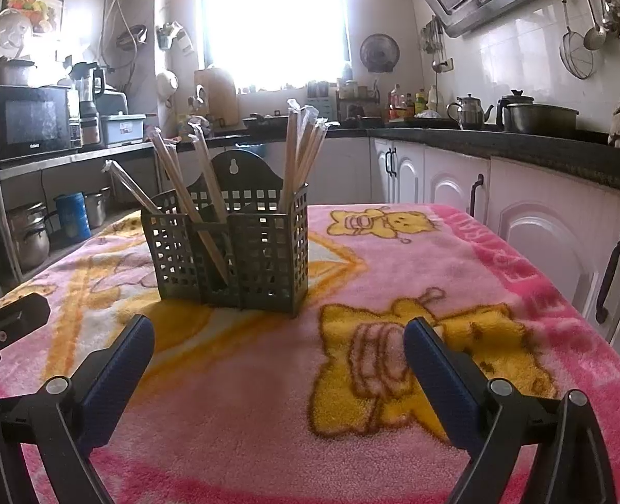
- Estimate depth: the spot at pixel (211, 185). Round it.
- 14 inches
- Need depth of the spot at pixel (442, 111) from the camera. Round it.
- 68 inches
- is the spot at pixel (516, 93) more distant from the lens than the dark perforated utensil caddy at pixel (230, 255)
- yes
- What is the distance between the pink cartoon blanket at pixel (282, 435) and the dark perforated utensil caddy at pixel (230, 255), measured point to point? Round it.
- 7 inches
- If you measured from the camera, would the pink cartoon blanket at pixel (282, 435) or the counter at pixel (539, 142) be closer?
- the pink cartoon blanket
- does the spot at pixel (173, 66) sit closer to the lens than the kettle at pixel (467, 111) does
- no
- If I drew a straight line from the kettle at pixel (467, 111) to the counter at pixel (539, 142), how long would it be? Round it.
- 31 inches
